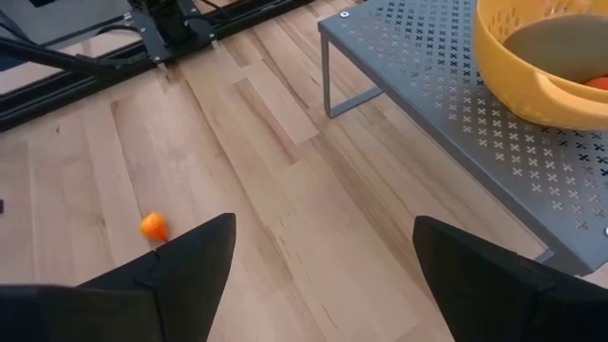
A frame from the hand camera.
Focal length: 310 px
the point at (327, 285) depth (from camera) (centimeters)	34.1
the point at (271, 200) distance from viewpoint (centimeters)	40.3
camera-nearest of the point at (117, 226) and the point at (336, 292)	point at (336, 292)
